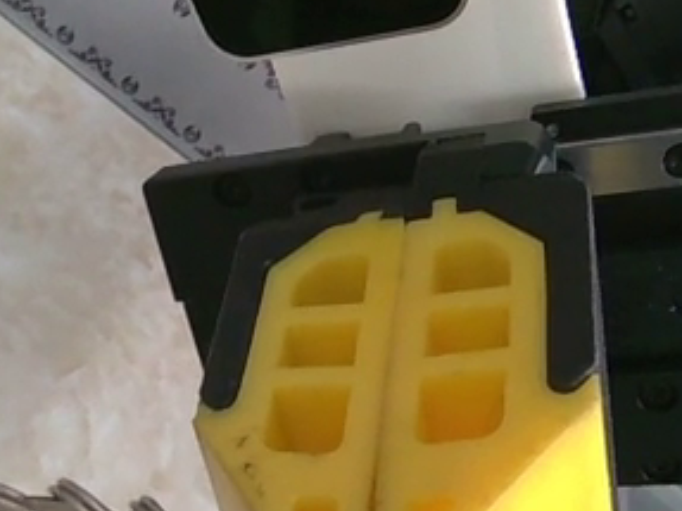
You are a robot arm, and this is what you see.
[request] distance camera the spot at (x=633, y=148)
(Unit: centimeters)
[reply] Approximately 15.6 cm.
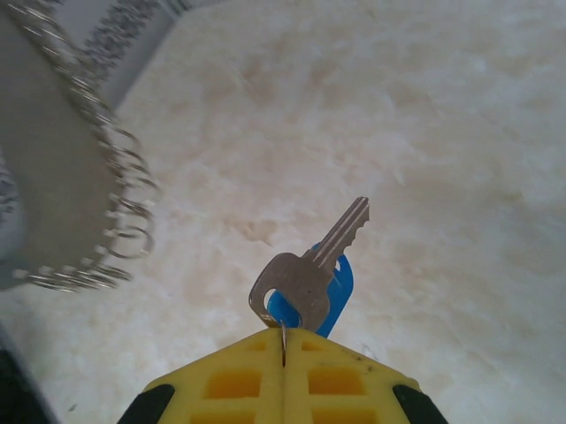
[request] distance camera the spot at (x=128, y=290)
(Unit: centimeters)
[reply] Approximately 42.5 cm.
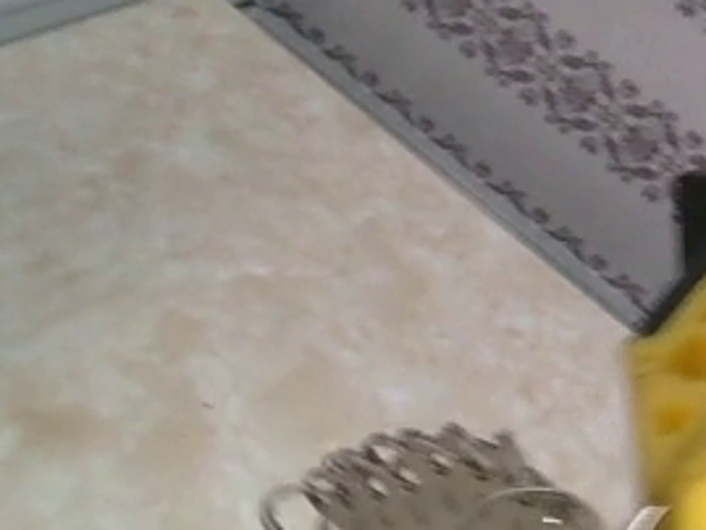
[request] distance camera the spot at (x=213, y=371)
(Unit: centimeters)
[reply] Approximately 55.5 cm.
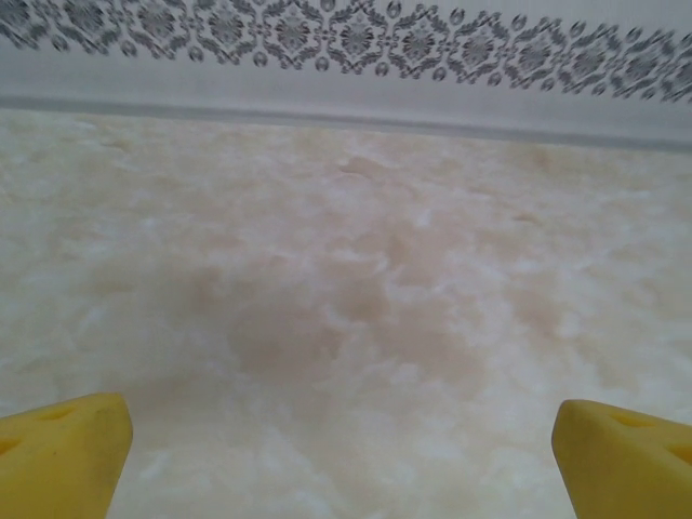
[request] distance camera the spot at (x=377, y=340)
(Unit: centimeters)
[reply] Approximately 28.7 cm.
